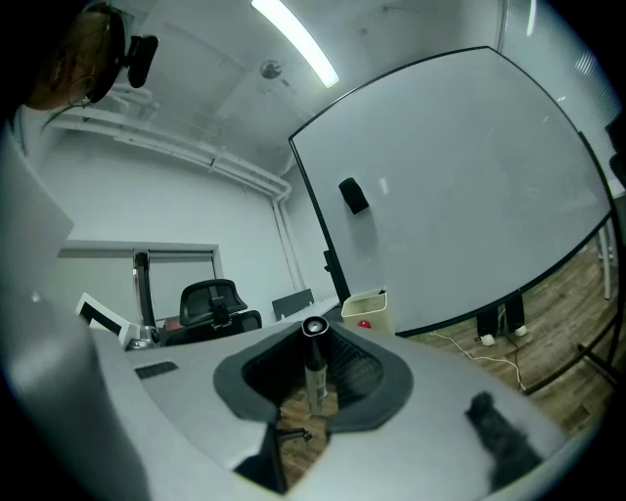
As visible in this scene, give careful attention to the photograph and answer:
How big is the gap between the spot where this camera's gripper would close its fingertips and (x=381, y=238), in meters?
0.362

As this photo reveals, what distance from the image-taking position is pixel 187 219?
1.311m

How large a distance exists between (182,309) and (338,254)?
718mm

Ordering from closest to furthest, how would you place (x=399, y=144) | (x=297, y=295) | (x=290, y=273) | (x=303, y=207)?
(x=399, y=144) → (x=297, y=295) → (x=290, y=273) → (x=303, y=207)

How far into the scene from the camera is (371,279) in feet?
1.358

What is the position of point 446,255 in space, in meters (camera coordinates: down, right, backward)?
(0.017, 0.335, -0.305)

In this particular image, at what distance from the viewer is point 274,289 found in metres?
1.968

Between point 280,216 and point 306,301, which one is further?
point 280,216

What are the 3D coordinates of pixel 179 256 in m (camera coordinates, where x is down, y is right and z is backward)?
(0.080, -1.445, -1.245)

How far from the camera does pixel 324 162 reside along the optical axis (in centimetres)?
50.1

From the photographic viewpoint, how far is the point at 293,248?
2.581m

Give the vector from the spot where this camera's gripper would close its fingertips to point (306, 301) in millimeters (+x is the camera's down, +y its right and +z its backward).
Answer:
(742, -125, -2052)

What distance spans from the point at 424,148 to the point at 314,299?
2.425 metres

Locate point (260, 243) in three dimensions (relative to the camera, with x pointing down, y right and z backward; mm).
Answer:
(-91, -802, -2091)

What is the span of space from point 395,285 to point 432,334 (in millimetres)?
1765

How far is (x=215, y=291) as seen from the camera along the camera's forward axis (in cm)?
62.0

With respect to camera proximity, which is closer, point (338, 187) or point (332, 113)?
point (338, 187)

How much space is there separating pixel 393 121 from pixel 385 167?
0.181 m

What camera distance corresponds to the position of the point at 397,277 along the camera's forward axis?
0.374 m

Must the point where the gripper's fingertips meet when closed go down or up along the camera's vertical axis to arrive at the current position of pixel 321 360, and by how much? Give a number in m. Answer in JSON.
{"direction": "down", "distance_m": 0.030}

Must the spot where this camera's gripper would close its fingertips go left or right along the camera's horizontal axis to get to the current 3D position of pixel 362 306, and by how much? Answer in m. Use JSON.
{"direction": "right", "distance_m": 0.135}

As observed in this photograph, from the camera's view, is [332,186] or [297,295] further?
[297,295]

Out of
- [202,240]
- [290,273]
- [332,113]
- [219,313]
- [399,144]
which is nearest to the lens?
[399,144]

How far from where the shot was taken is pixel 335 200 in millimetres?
477

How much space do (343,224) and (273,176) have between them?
2.187 m

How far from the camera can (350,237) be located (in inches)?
17.71

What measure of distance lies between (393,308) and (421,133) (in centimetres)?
53.0
